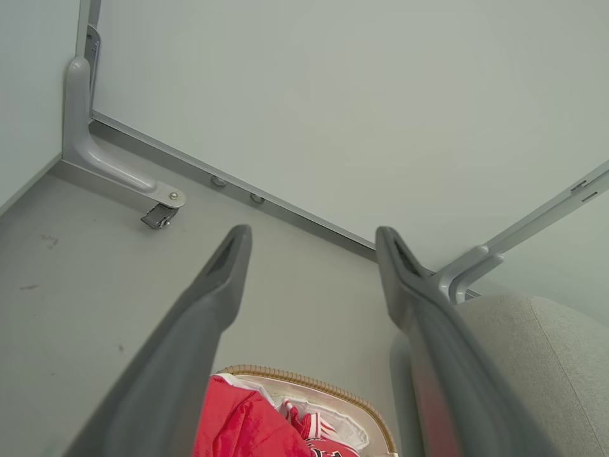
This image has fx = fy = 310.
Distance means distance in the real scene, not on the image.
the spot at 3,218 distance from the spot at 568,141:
1019 mm
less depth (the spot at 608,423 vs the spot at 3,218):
the spot at 608,423
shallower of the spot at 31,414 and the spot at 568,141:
the spot at 31,414
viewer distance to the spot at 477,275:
888 mm
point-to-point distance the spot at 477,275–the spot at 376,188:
447 mm
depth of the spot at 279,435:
349 mm
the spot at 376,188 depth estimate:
694 mm
